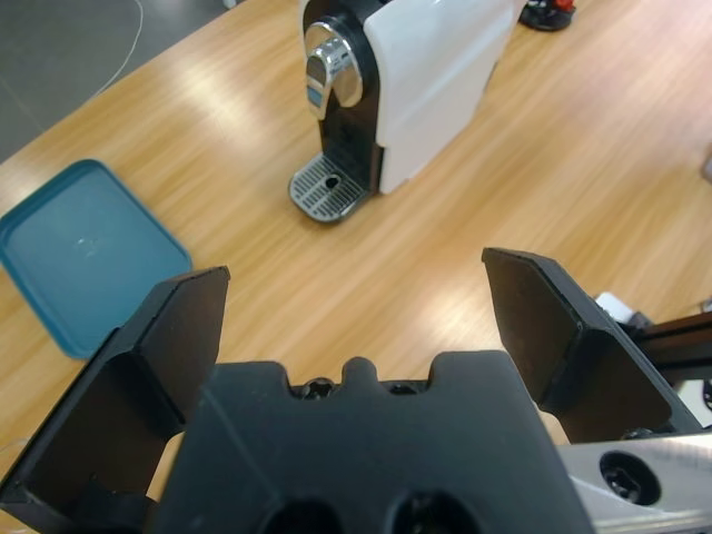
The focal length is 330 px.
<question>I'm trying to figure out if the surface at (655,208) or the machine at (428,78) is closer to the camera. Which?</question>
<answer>The machine at (428,78) is the nearer one.</answer>
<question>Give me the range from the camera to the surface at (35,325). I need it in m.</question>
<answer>The depth is 0.376 m.</answer>
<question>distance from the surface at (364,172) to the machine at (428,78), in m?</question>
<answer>I get 0.118 m.</answer>
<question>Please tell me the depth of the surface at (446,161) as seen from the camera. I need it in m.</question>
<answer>The surface at (446,161) sits about 0.450 m away.</answer>
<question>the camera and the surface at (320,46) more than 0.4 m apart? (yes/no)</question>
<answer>No</answer>
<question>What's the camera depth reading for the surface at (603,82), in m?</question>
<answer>Somewhere near 0.496 m.</answer>
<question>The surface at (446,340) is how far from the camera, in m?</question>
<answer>Close to 0.380 m.</answer>
